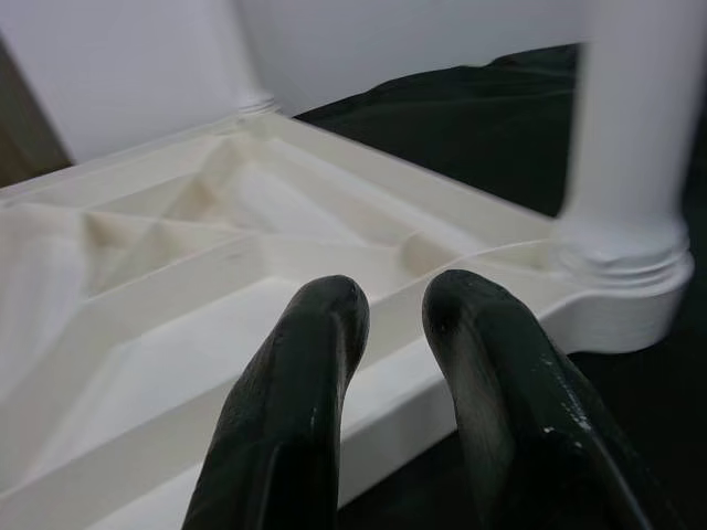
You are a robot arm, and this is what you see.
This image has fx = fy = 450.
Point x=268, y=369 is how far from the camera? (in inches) About 2.5 inches
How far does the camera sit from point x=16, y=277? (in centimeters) About 33.6 centimeters
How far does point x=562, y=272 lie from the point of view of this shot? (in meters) About 0.197 meters
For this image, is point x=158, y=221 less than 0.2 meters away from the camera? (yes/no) No
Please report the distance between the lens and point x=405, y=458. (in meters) About 0.171 meters
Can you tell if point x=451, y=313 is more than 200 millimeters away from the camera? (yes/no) No
